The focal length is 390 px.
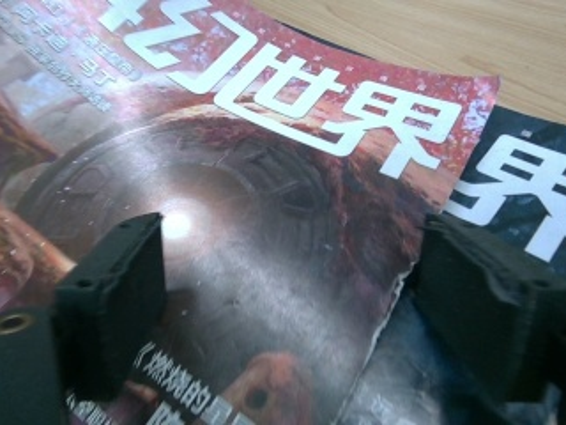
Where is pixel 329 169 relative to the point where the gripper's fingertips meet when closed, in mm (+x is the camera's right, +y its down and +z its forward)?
(12, -19, 4)

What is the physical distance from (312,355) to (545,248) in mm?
70

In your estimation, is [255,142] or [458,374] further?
[255,142]

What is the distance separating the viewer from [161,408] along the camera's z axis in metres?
0.077

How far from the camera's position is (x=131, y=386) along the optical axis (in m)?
0.078

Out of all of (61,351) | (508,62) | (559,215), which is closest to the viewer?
(61,351)

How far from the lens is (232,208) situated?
100mm

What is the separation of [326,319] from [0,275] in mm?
83

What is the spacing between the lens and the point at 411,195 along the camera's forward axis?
0.117 metres

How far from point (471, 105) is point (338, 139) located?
0.162ft

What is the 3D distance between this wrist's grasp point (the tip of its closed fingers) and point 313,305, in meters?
0.025

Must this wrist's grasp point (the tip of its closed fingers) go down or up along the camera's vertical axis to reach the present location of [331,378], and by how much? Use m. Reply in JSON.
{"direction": "down", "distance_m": 0.033}

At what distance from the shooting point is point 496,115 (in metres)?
0.140

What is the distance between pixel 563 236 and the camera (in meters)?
0.109

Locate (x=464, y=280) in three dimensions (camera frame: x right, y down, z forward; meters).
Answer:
(0.034, 0.013, 0.074)

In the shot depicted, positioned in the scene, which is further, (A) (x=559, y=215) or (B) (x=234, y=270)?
(A) (x=559, y=215)

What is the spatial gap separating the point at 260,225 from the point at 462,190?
67 mm

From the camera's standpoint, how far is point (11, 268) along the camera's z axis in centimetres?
9.4

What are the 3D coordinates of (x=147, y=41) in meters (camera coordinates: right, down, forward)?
(-0.056, -0.071, 0.156)

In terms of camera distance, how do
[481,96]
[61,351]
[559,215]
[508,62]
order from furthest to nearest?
[508,62] → [481,96] → [559,215] → [61,351]

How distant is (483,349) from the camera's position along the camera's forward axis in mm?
70

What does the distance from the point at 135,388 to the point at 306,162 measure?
0.069 metres

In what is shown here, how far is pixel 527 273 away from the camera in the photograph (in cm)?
6.6

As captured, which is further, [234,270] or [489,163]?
[489,163]

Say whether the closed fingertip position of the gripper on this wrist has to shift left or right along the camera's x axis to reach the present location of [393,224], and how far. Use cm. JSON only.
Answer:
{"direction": "right", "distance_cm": 2.7}

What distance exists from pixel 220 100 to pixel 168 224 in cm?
6.1

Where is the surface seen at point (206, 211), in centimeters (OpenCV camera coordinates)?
(-2.0, 0.0, 10.0)
